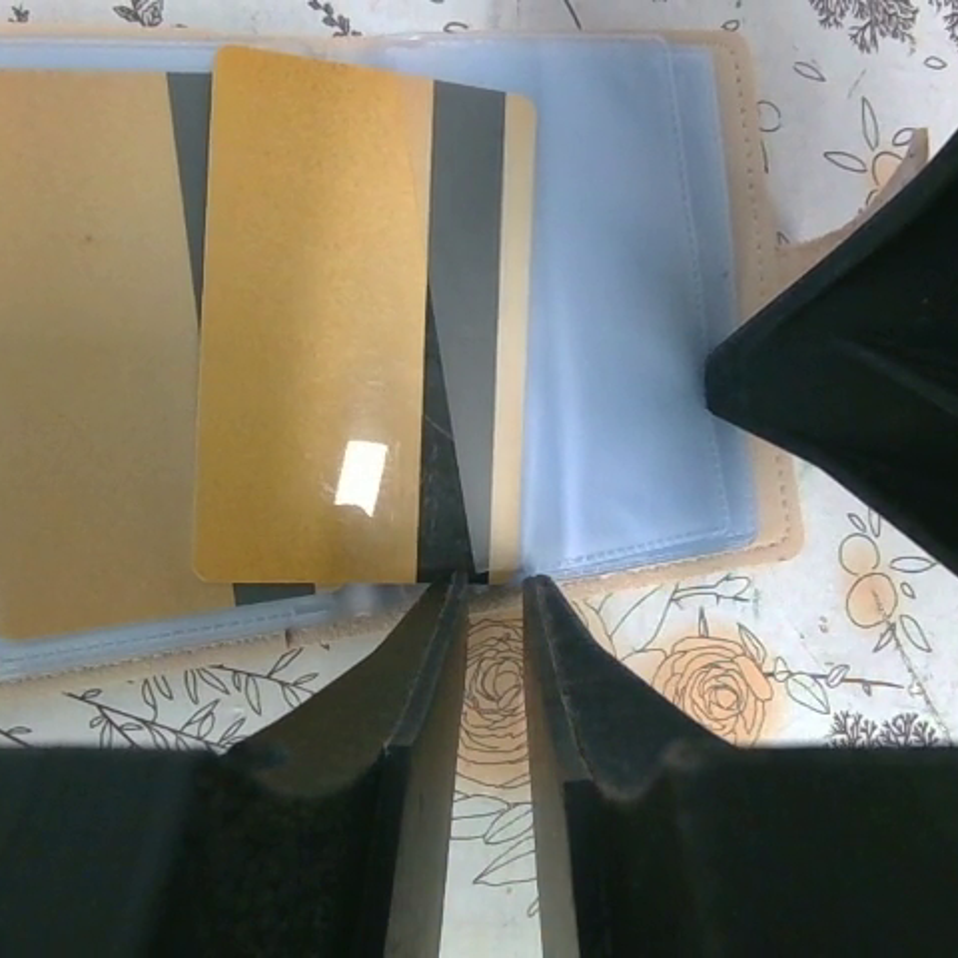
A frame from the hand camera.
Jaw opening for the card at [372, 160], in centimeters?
5.3 cm
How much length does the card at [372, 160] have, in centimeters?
8.5 cm
